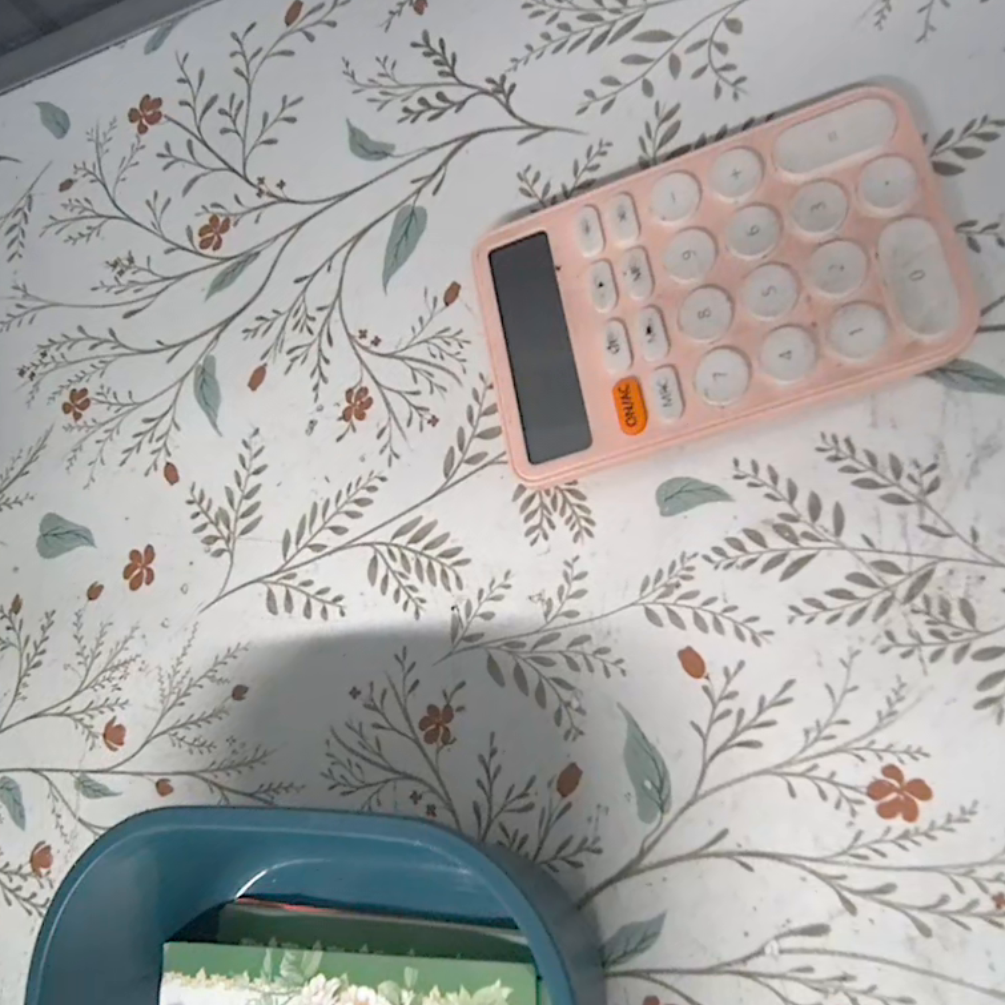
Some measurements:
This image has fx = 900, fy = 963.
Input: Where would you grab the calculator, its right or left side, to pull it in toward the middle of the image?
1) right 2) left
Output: 2
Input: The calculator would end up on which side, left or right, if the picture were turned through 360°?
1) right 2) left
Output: 1
